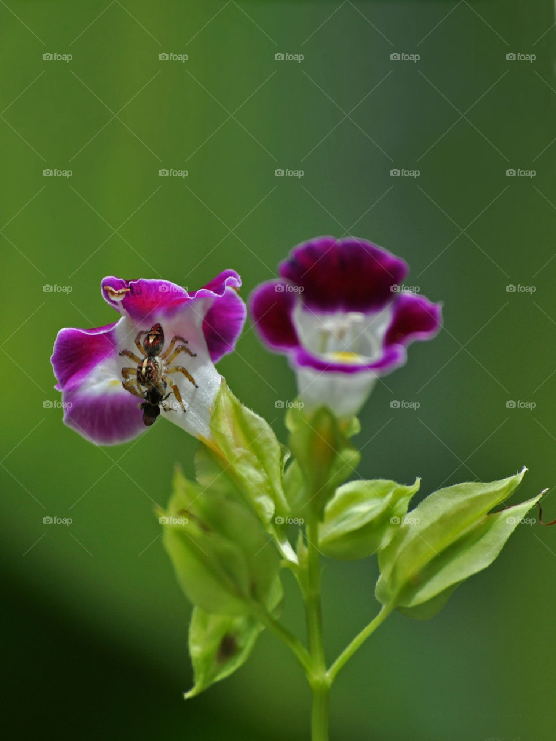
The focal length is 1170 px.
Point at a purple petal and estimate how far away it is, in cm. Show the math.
Pixel: (175, 299)
Endpoints: (102, 289), (244, 317)
Size in the image = sqrt((244 - 102)^2 + (317 - 289)^2) = 145 px
True size: about 1.8 cm
Distance = focal length * true size / size in the image = 1170 * 1.8 / 145 = 14.5 cm
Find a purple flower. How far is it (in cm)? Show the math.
Pixel: (157, 354)
Endpoints: (63, 416), (238, 296)
Size in the image = sqrt((238 - 63)^2 + (416 - 296)^2) = 212 px
True size: about 2.7 cm
Distance = focal length * true size / size in the image = 1170 * 2.7 / 212 = 14.9 cm
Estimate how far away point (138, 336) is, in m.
0.148
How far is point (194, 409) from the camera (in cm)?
15.0
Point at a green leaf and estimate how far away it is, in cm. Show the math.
Pixel: (446, 544)
Endpoints: (380, 602), (524, 471)
Size in the image = sqrt((524 - 380)^2 + (602 - 471)^2) = 195 px
True size: about 2.3 cm
Distance = focal length * true size / size in the image = 1170 * 2.3 / 195 = 13.8 cm
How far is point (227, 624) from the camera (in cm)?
14.1
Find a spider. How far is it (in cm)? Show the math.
Pixel: (154, 371)
Endpoints: (148, 426), (159, 324)
Size in the image = sqrt((159 - 148)^2 + (426 - 324)^2) = 103 px
True size: about 1.3 cm
Distance = focal length * true size / size in the image = 1170 * 1.3 / 103 = 14.8 cm
